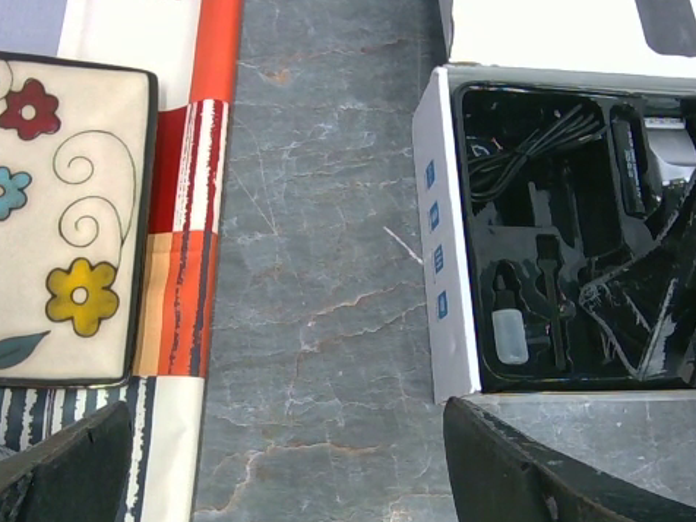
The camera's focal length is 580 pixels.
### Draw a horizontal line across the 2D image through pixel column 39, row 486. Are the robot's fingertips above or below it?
Above

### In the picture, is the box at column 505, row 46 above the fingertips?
Yes

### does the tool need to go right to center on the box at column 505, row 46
Yes

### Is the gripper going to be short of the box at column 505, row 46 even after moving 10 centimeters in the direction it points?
Yes

